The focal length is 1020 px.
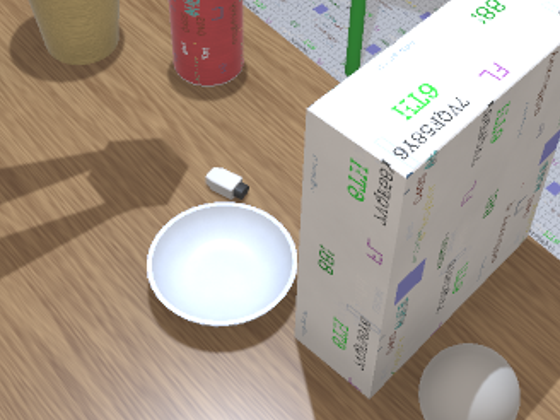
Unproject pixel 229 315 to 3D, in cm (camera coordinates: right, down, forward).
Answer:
(-3.0, 6.4, 63.9)

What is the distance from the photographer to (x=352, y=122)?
0.47 meters

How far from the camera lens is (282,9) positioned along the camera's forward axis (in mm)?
2081

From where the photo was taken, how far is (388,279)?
51.4cm

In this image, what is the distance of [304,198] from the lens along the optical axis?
1.730 feet

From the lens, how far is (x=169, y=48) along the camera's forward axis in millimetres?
794

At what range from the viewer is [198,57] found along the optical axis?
0.74 metres

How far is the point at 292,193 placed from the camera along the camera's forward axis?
70.6cm

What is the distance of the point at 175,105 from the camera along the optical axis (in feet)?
2.48

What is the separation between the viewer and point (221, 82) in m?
0.76
